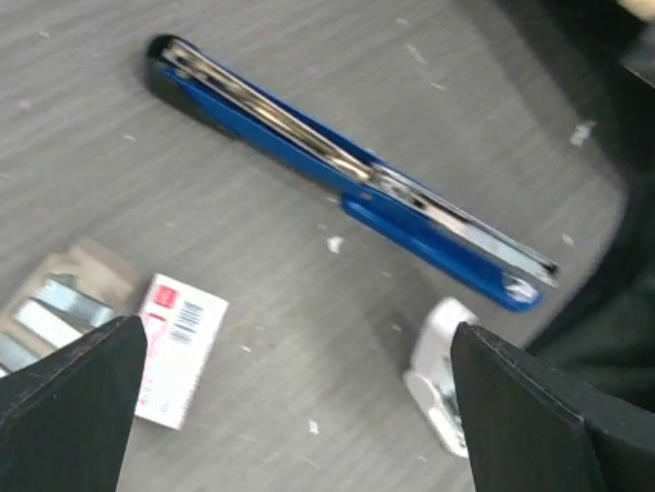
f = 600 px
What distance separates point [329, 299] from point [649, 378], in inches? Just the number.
6.6
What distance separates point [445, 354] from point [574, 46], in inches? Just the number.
11.9
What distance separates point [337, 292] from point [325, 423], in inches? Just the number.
2.9
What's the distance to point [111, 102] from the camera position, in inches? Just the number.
12.8
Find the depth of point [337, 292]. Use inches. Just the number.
14.0
